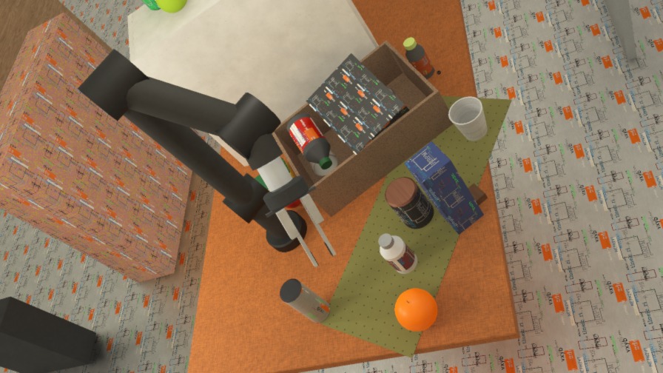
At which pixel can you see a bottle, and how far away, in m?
(310, 140), 1.415 m

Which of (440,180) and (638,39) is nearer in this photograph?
(440,180)

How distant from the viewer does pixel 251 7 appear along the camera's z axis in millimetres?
1350

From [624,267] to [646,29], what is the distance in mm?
1019

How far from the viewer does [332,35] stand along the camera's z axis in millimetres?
1463

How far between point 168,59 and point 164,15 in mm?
113

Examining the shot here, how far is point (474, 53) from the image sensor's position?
2.686 meters

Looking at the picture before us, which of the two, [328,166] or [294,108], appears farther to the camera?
[294,108]

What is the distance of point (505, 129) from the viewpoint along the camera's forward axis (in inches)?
94.10

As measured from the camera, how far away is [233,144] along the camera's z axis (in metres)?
0.968

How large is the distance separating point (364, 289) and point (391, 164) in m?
0.312

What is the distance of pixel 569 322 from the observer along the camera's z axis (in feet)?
6.193

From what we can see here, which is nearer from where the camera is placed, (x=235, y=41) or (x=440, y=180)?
(x=440, y=180)

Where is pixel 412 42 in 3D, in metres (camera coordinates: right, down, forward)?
(0.201, -0.357, 1.454)

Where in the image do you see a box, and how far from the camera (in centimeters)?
[445, 187], 113.0 centimeters

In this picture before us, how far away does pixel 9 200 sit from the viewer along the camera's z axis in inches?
93.11

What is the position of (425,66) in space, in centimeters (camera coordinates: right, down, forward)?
(23.9, -30.7, 150.0)

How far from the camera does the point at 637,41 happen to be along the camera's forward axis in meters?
2.302

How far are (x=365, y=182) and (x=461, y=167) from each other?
23.0cm

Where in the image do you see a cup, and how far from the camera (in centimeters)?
[467, 114], 136.2 centimeters

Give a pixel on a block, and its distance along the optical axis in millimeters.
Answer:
[477,194], 1256 millimeters
